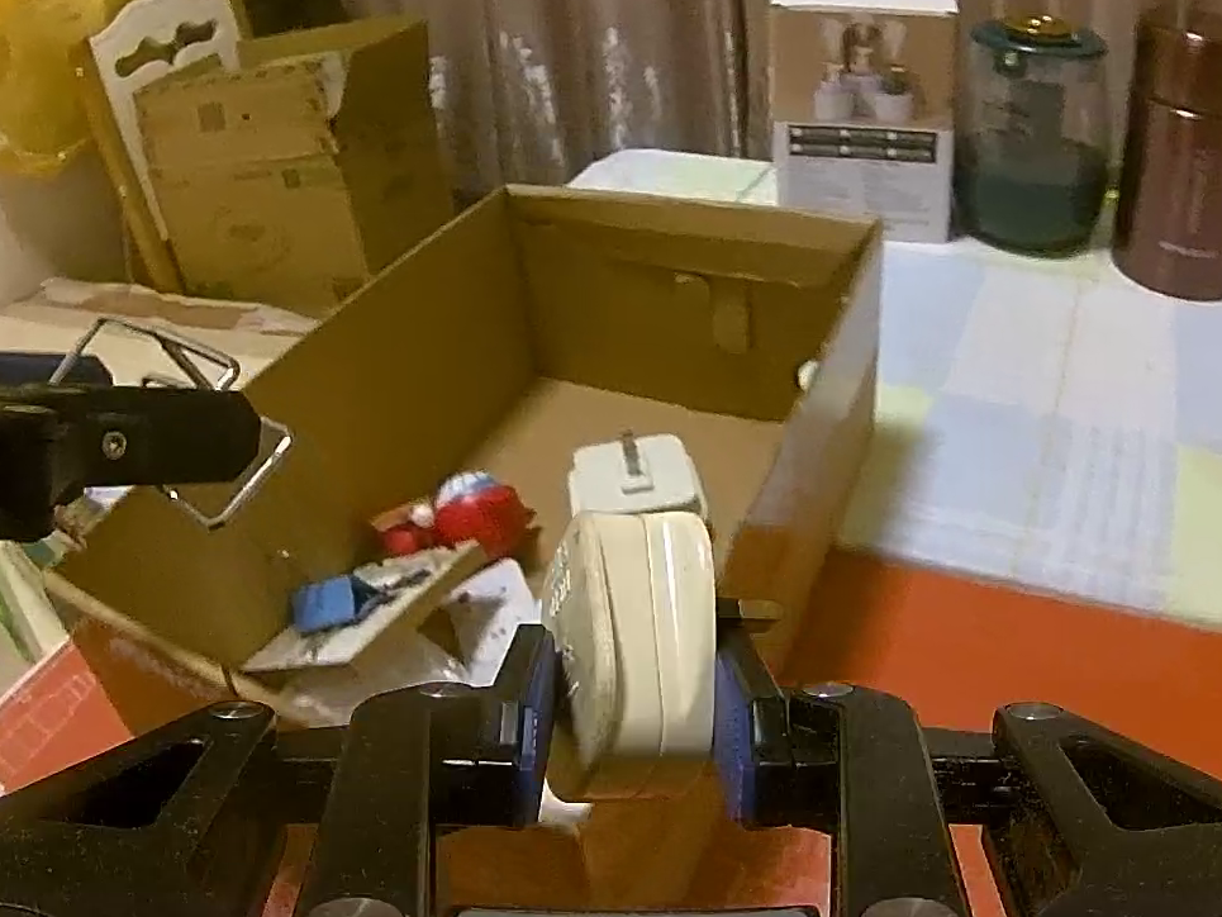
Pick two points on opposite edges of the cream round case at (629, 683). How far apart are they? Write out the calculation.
True span ≈ 4.2 cm
Edge pixels: (627, 516), (631, 796)
Span in the image = √((631 − 627)² + (796 − 516)²) = 280 px
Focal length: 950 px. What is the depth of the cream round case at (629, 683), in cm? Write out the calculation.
Depth = focal length × true span ÷ span in the image = 950 × 4.2 ÷ 280 = 14.2 cm
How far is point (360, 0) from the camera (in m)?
1.89
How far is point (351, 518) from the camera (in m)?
0.44
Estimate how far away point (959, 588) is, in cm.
41.9
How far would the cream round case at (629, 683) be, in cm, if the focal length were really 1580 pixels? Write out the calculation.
Depth = focal length × true span ÷ span in the image = 1580 × 4.2 ÷ 280 = 23.7 cm
